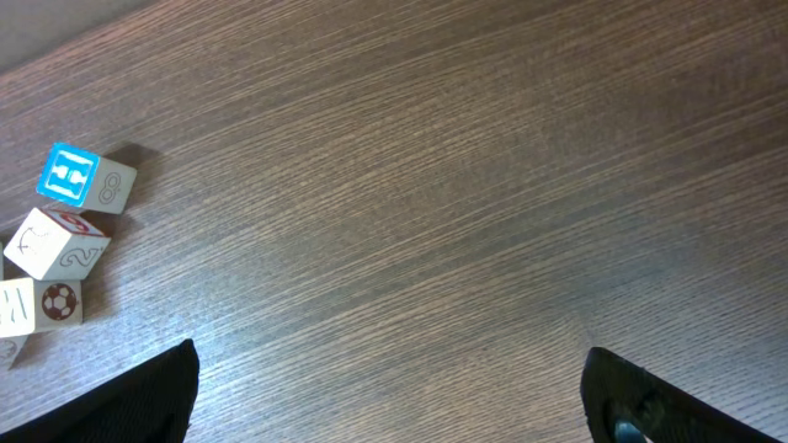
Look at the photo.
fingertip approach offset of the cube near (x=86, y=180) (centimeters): 13.2
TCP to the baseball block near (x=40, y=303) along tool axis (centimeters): 10.1
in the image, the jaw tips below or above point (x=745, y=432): above
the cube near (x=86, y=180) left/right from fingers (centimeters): 16.6 left
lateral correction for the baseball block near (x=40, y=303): left
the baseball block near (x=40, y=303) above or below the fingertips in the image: above
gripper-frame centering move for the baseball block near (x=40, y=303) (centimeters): 18.9 left / 5.8 down
